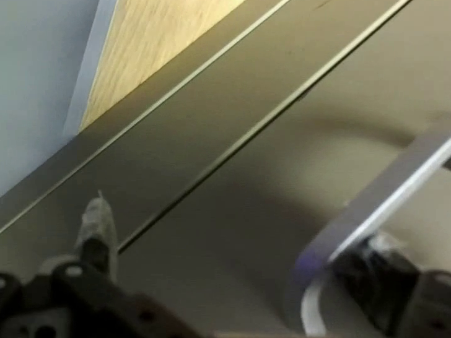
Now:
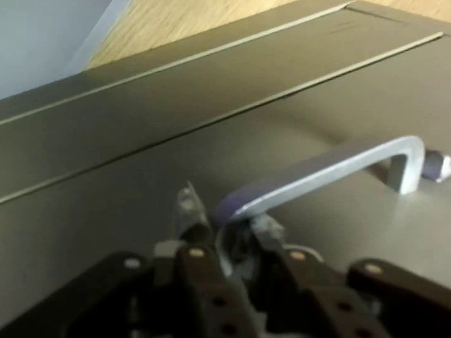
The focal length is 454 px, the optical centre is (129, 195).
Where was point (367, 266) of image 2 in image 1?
on the gripper
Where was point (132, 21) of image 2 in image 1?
[113, 65]
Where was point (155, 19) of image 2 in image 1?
[135, 54]
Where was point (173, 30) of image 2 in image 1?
[156, 57]
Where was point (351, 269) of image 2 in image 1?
on the gripper
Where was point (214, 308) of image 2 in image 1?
on the gripper
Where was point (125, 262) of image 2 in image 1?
on the gripper
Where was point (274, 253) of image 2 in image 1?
on the gripper
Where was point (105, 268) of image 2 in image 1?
on the gripper
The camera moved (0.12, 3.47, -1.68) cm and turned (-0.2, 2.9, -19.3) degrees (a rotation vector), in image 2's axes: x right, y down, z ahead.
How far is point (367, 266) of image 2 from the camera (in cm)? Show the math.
In image 1: it moves with the camera, so can't triangulate
Estimated depth ≈ 12.0 cm
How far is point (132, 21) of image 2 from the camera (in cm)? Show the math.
In image 1: (113, 65)
Lens distortion: small
With the camera's turn undone = (113, 65) rotated by (0.2, -2.9, 19.3) degrees = (135, 61)
Shift in y = 61 − 21 = 40 px
Pixels from centre = 61 − 195 = -134 px
Depth = (focal length × move down − pixels from centre × move ahead) / shift = (454 × 3.47 − (-134) × (-1.68)) / 40 = (1575.38 − 225.12) / 40 = 1350.26 / 40 = 33.8 cm
